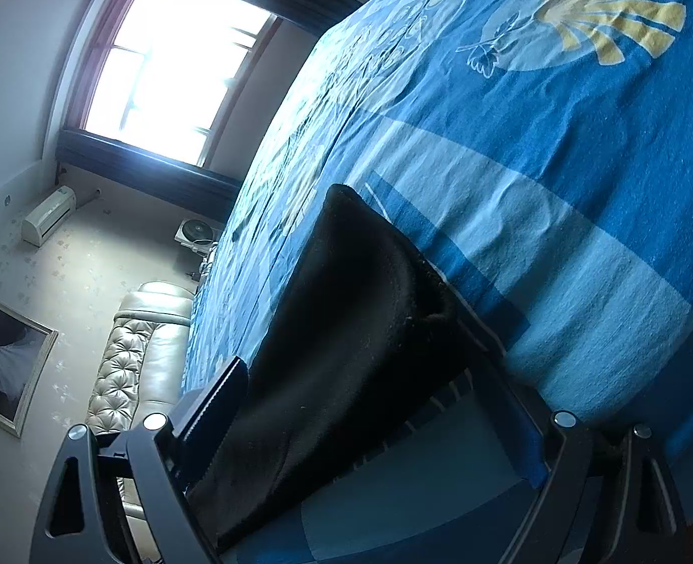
**Question:** Verify: the point at column 267, row 100 has smaller depth from the camera than the point at column 417, row 64.
**Answer:** No

**Question:** Now determine: the point at column 193, row 86 or the point at column 103, row 308, which is farther from the camera? Tell me briefly.
**Answer:** The point at column 193, row 86 is the more distant one.

**Question:** Which is farther out, the point at column 569, row 298 or the point at column 283, row 74? Tell me briefly.
**Answer:** The point at column 283, row 74 is further away.

**Question:** the depth at the point at column 179, row 81 in feet? Tell me briefly.
**Answer:** Somewhere near 7.8 feet.

**Question:** Give me the direct distance from the point at column 283, row 74 to the point at column 179, row 81. In feet, please. Tell me briefly.
**Answer:** They're about 3.8 feet apart.

**Question:** Length of the straight line joining the point at column 417, row 64 and the point at column 569, row 298 in feet? Tell me briefly.
**Answer:** About 0.8 feet apart.

